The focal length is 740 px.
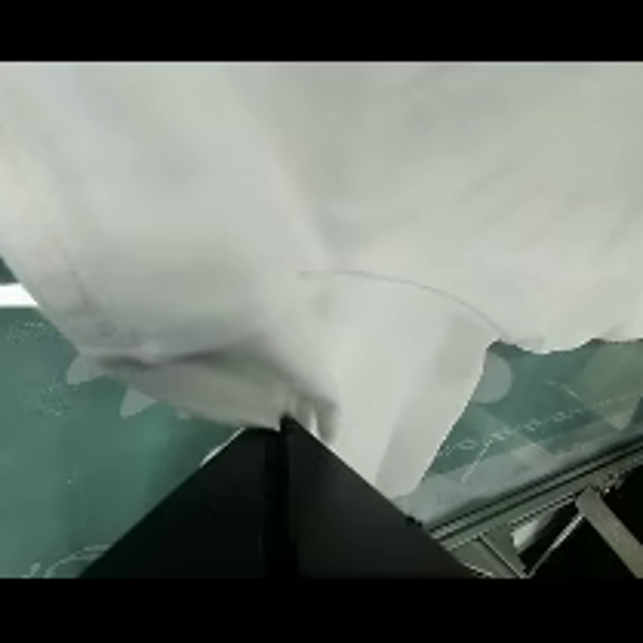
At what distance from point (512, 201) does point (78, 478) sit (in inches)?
6.34

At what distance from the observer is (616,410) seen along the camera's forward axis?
1.733 feet

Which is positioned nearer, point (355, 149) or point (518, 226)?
point (355, 149)

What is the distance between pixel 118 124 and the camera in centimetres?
13.3

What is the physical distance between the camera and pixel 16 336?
15.3 cm

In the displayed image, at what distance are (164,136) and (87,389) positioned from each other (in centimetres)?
6.8

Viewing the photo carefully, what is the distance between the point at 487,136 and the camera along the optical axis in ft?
0.729

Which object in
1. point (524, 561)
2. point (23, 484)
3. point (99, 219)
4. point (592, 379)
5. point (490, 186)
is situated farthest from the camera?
point (524, 561)

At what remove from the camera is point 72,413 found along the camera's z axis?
17.8 centimetres

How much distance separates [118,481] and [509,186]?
15.2 cm

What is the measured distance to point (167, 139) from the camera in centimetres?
14.1

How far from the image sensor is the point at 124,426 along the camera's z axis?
0.193 metres

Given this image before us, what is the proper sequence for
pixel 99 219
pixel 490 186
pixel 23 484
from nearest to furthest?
pixel 99 219, pixel 23 484, pixel 490 186

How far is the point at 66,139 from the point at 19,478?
9.3 cm

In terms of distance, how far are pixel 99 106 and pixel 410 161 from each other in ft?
0.326

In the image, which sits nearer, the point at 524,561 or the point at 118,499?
the point at 118,499

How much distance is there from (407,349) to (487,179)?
0.061m

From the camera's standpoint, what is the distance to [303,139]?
17.2cm

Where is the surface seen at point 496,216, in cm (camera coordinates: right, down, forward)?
(5.8, -3.4, 24.6)

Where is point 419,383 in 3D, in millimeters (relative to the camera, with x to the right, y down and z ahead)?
(36, 22, 270)

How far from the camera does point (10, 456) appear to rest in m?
0.173

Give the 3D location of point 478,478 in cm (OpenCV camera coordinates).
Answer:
(8.9, 8.9, 42.4)

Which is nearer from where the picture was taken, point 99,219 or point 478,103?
point 99,219
